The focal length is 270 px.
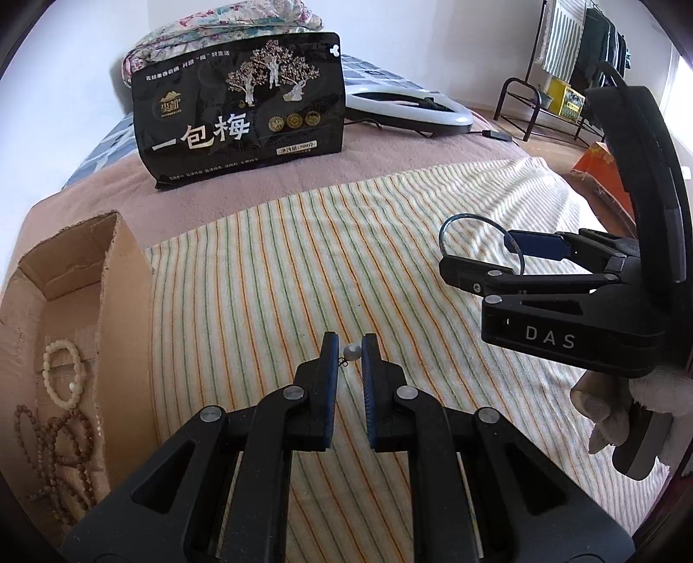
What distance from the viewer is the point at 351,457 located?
0.376 feet

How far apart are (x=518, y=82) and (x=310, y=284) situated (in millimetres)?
1911

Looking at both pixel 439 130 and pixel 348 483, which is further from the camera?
pixel 439 130

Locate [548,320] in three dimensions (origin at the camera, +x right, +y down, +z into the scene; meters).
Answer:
(0.073, 0.017, 0.076)

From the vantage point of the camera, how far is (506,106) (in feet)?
5.029

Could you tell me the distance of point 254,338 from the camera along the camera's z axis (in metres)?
0.153

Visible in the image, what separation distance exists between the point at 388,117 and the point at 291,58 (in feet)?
0.531

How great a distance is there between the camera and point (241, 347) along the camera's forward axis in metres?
0.148

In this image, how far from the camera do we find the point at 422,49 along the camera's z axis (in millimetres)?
1171

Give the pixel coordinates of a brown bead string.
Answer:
(65,451)

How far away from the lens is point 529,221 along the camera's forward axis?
0.774 ft

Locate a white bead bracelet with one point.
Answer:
(61, 373)

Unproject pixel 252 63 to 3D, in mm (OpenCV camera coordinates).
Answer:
(-96, -212, 196)

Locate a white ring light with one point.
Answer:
(412, 108)

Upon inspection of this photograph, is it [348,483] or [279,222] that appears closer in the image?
[348,483]

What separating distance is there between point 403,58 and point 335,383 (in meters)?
1.785

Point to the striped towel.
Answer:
(269,286)

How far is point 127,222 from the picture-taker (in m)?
0.213

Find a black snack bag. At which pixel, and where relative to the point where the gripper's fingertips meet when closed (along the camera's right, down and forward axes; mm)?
(243,113), offset (-109, -202, 97)

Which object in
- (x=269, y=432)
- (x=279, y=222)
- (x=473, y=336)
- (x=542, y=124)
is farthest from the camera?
(x=542, y=124)

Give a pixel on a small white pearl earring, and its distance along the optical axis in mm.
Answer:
[352, 352], 121 mm

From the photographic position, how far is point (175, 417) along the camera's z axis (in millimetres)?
116

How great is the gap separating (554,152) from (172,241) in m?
2.097
